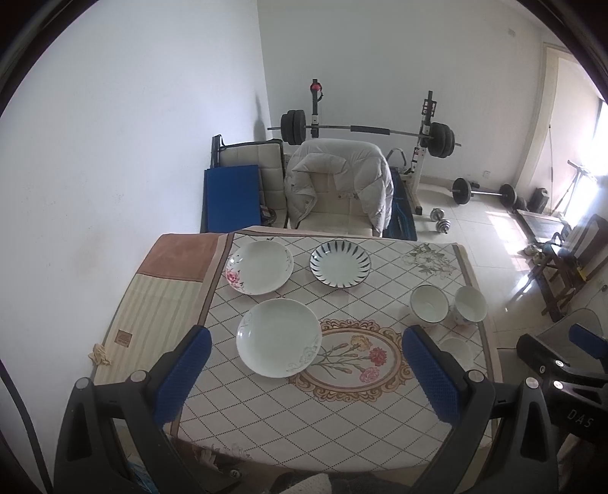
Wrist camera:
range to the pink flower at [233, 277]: 679mm
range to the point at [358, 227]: 1233mm
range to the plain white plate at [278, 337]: 551mm
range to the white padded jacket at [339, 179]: 1148mm
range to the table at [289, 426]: 407mm
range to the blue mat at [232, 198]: 1161mm
